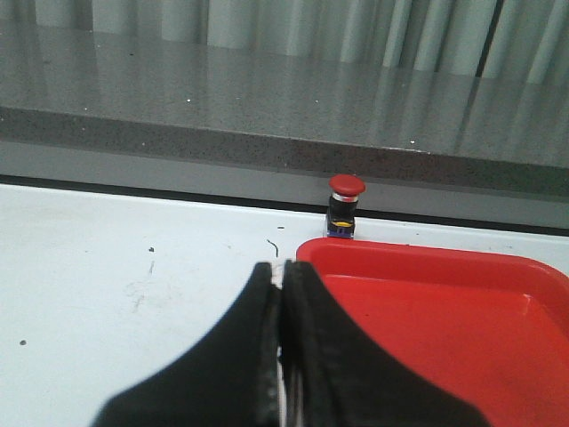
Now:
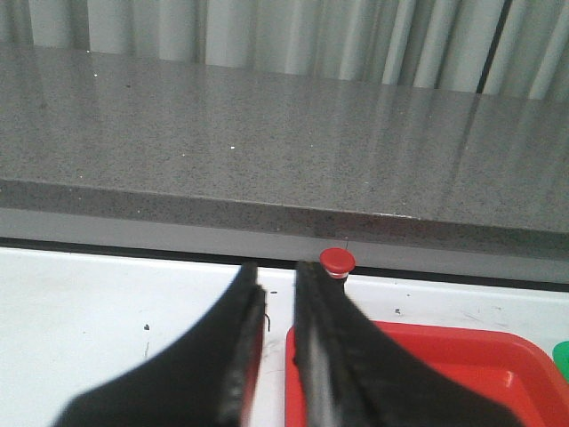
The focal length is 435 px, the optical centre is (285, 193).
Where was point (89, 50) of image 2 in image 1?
[91, 30]
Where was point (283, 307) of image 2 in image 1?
[290, 237]
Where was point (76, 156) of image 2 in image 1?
[80, 95]
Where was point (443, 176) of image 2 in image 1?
[449, 127]
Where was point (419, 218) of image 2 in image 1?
[428, 152]
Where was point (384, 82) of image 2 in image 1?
[385, 64]
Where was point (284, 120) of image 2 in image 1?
[288, 84]
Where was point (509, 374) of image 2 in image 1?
[527, 297]
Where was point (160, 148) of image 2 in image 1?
[164, 95]
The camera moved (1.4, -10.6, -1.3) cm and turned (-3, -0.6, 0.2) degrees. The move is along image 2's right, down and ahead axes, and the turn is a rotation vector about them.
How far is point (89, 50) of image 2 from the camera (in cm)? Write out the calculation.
Match in image 1: (91, 30)
Lens distortion: small
Corrected for the turn = (91, 30) rotated by (3, 0.6, -0.2) degrees = (92, 5)
Shift in y = 5 − 50 = -45 px
Pixels from centre = 5 − 193 = -188 px
Depth = (focal length × move down − pixels from centre × move ahead) ÷ shift = (435 × (-10.6) − (-188) × (-1.3)) ÷ (-45) = (-4611 − 244.4) ÷ (-45) = -4855.4 ÷ (-45) = 107.9 cm
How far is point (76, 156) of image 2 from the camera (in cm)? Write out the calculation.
Match in image 1: (80, 95)
Lens distortion: small
Corrected for the turn = (80, 95) rotated by (3, 0.6, -0.2) degrees = (82, 72)
Shift in y = 72 − 156 = -84 px
Pixels from centre = 72 − 193 = -121 px
Depth = (focal length × move down − pixels from centre × move ahead) ÷ shift = (435 × (-10.6) − (-121) × (-1.3)) ÷ (-84) = (-4611 − 157.3) ÷ (-84) = -4768.3 ÷ (-84) = 56.8 cm
